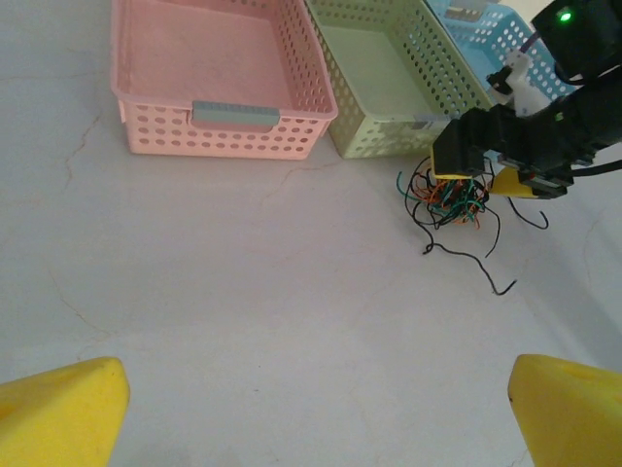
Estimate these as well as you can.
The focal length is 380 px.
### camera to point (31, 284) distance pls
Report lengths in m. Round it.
Approximately 0.30 metres

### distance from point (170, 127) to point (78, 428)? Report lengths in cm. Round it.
Approximately 32 centimetres

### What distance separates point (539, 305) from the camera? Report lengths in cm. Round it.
Approximately 46 centimetres

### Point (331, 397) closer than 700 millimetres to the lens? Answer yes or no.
Yes

